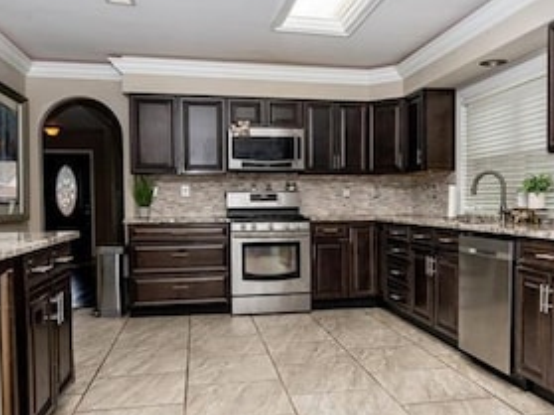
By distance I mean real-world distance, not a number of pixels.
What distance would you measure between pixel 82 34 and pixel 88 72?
43.5 inches

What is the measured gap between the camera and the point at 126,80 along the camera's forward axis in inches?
223

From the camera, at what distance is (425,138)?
17.0 ft

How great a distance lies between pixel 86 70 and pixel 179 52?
1.15m

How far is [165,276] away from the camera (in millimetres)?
5449

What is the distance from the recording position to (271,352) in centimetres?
409

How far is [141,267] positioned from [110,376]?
73.6 inches

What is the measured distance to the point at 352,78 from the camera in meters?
5.94

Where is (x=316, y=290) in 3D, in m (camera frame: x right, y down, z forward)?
(0.40, 0.81, 5.54)

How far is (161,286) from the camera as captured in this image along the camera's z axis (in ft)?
17.8

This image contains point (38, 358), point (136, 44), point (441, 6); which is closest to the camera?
point (38, 358)

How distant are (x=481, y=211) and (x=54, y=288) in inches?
139

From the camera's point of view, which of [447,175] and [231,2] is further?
[447,175]

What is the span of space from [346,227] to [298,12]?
2079 millimetres

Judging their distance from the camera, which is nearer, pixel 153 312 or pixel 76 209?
pixel 153 312

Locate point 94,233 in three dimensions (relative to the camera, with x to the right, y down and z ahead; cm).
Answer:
(-290, 42, 966)

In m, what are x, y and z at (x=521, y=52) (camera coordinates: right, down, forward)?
(1.74, -1.09, 3.93)

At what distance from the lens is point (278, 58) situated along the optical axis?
5.54 metres

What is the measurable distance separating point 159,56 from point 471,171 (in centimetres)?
309

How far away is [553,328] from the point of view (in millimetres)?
2775

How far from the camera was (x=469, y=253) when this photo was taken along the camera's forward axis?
3628 millimetres

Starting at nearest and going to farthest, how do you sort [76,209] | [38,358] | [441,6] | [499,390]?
[38,358] → [499,390] → [441,6] → [76,209]

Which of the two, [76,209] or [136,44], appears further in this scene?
[76,209]
